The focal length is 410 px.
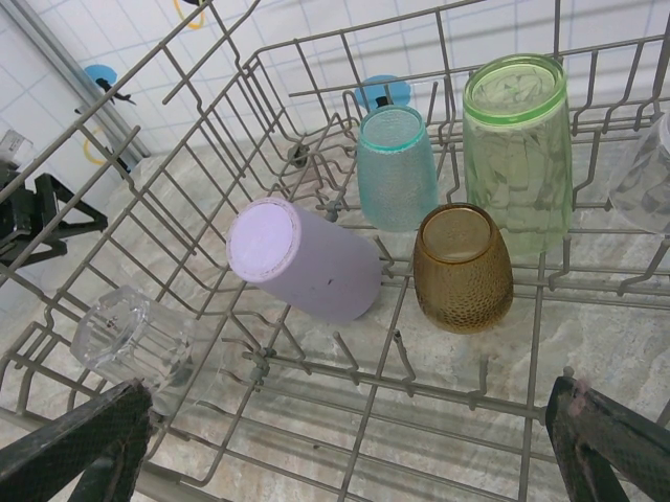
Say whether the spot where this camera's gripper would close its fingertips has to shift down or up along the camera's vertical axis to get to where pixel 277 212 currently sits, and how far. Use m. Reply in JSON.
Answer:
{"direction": "up", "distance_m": 0.061}

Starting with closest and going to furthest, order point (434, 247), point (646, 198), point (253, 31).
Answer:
point (434, 247), point (646, 198), point (253, 31)

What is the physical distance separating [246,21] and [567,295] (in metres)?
0.56

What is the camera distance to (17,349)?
0.971 ft

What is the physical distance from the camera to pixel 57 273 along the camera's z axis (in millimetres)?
664

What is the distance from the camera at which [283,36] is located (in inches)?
23.31

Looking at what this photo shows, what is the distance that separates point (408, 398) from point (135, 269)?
448 millimetres

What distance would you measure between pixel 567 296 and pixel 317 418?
0.23m

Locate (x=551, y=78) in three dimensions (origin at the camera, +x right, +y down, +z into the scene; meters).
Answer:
(0.128, -0.104, 0.244)

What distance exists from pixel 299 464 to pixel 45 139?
74.9 centimetres

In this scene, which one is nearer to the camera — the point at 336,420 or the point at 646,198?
the point at 646,198

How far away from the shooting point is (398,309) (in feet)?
1.16

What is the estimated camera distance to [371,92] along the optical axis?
0.62 metres

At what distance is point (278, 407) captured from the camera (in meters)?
0.37

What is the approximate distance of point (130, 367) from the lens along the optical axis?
1.000 feet

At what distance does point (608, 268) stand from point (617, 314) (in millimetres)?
42

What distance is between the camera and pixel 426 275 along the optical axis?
27.5 cm

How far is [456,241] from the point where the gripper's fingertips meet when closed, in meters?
0.19

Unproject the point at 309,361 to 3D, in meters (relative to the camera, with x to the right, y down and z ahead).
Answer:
(-0.028, 0.104, 0.390)

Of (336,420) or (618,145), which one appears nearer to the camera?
(336,420)

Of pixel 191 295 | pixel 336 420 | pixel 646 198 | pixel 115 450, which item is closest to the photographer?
pixel 115 450

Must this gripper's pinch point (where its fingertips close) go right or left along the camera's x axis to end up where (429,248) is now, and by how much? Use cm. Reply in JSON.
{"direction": "right", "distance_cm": 5.7}

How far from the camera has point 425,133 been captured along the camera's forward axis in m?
0.33

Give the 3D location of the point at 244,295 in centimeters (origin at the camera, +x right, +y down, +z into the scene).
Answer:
(-11.0, 5.1, 47.8)

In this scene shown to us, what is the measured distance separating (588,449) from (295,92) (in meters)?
0.67

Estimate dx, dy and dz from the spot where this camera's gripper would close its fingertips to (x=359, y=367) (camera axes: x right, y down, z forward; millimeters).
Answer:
(16, 69, 273)

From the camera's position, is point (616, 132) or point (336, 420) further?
point (616, 132)
